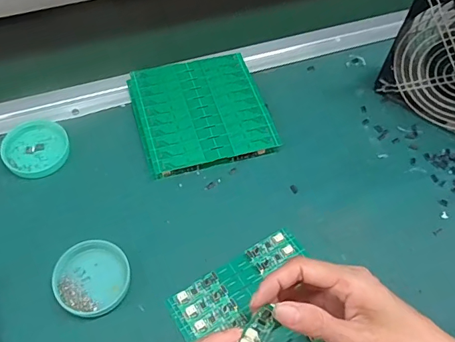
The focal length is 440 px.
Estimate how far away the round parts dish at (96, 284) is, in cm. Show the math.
Edges: (51, 279), (131, 279)
Physical size ≈ 7.0 cm
Apparent size = 131 − 51 = 80 px
Distance = focal length × physical size / apparent size = 440 × 7.0 / 80 = 38.5 cm
